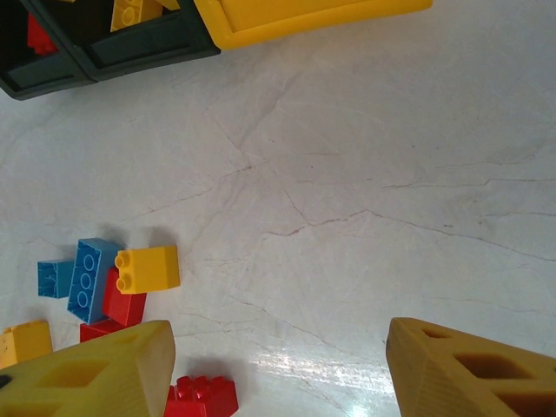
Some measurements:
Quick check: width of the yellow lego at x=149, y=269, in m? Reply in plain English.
The true width of the yellow lego at x=149, y=269 is 0.042 m.
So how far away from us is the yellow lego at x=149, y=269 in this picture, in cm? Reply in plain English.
The range from the camera to the yellow lego at x=149, y=269 is 24.6 cm.
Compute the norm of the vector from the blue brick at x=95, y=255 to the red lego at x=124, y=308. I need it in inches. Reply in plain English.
The blue brick at x=95, y=255 and the red lego at x=124, y=308 sit about 2.0 in from each other.
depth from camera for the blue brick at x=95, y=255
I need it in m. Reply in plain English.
From the viewpoint of this photo, the blue brick at x=95, y=255 is 0.280 m away.
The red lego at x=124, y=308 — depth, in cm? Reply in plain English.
The red lego at x=124, y=308 appears at a camera distance of 26.6 cm.
